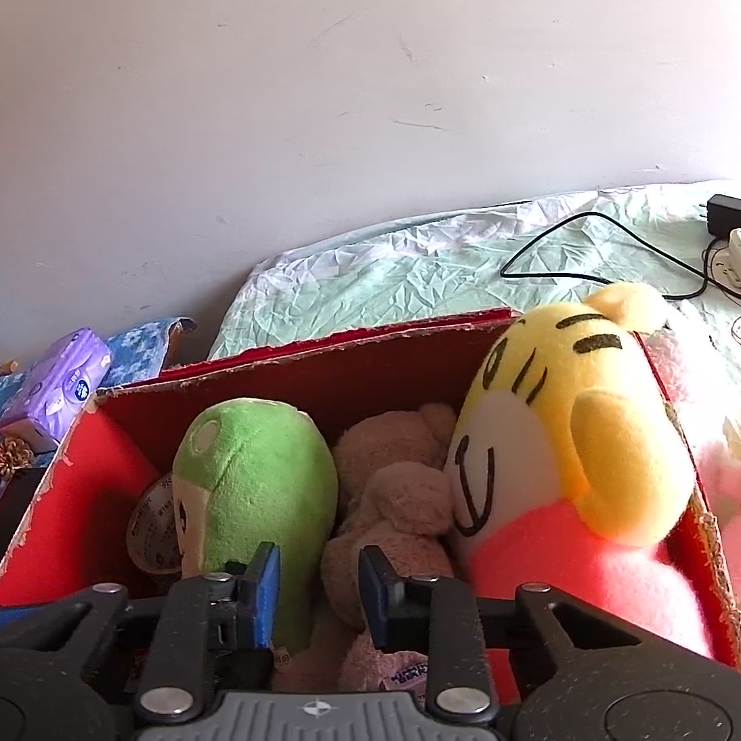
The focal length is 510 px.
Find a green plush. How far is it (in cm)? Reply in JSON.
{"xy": [252, 465], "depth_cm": 18.7}
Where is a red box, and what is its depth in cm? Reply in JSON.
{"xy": [68, 545], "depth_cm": 24.4}
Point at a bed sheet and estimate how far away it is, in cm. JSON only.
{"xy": [422, 267], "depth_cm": 50.6}
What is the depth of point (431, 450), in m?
0.214
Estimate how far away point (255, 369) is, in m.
0.245
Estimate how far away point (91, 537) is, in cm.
26.2
